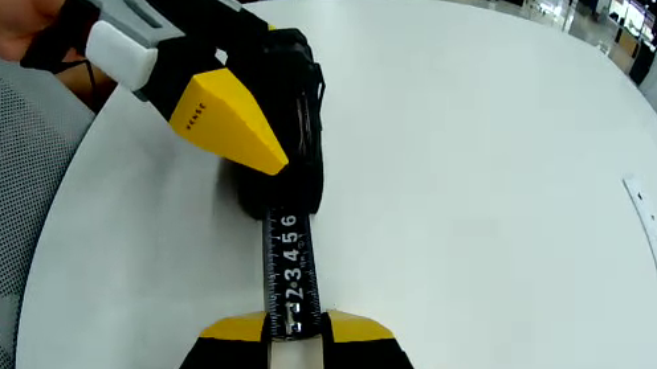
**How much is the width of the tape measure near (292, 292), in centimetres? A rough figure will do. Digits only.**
2

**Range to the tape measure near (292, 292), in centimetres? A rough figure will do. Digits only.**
12

